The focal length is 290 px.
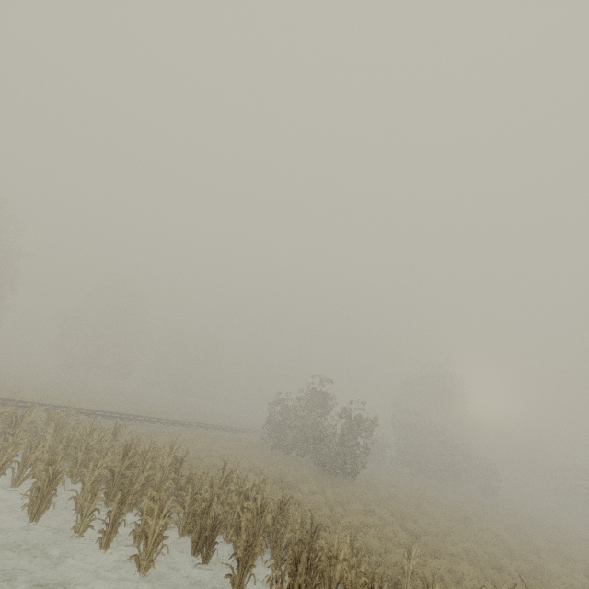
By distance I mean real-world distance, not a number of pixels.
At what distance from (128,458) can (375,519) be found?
33.9ft

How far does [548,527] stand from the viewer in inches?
935

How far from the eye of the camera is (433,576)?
668cm

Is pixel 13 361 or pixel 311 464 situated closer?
pixel 311 464

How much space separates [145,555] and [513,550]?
17.7 meters

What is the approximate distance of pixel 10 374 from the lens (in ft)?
100

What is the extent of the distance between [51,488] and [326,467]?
17.0 m

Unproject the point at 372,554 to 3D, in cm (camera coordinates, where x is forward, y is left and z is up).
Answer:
(987, -261, -871)

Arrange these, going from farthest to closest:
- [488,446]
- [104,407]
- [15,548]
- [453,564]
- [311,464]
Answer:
1. [488,446]
2. [104,407]
3. [311,464]
4. [453,564]
5. [15,548]

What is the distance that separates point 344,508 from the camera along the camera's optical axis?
14.3m

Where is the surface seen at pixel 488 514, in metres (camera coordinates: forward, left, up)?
(21.23, -13.97, -15.89)

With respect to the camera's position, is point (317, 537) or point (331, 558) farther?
point (317, 537)

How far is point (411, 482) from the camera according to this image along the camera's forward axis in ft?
102

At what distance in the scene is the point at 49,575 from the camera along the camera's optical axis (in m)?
5.98

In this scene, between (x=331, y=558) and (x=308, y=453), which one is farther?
(x=308, y=453)

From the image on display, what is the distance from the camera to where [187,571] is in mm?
7152

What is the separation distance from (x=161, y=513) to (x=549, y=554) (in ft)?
64.7

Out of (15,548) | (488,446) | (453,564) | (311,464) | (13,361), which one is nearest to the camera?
(15,548)
